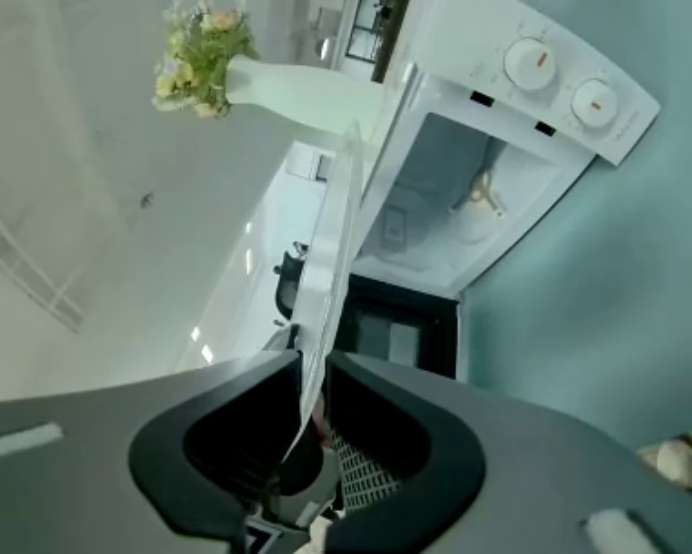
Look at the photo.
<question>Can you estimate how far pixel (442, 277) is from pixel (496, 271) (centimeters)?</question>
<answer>9.8 cm</answer>
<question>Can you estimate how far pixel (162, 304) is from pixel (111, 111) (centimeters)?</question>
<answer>229.8 cm</answer>
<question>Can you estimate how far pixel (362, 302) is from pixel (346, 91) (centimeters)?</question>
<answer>32.7 cm</answer>
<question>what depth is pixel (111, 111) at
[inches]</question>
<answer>75.9 in</answer>
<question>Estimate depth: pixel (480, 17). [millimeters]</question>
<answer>135 mm</answer>
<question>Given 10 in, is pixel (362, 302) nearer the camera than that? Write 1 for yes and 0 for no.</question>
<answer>0</answer>
